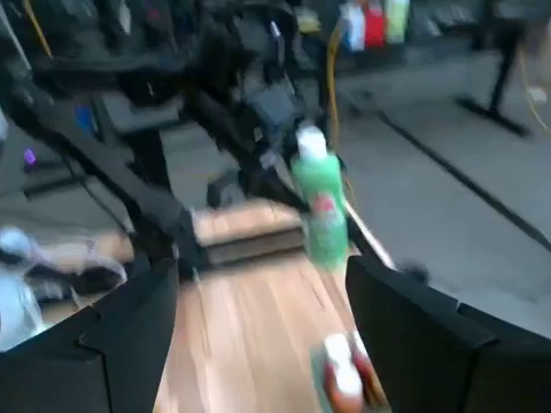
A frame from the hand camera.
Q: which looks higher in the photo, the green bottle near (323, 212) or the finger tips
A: In the photo, the green bottle near (323, 212) appears higher than the finger tips.
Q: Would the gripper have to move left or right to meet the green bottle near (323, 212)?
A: Right, that's it.
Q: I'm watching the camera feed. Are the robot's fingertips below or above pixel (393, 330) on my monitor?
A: In the camera image, the robot's fingertips are above pixel (393, 330).
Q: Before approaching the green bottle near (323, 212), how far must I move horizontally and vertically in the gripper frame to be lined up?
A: Move the gripper 8.7 cm to the right and 9.6 cm down.
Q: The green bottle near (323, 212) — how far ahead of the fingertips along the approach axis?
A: Something like 28.7 cm.
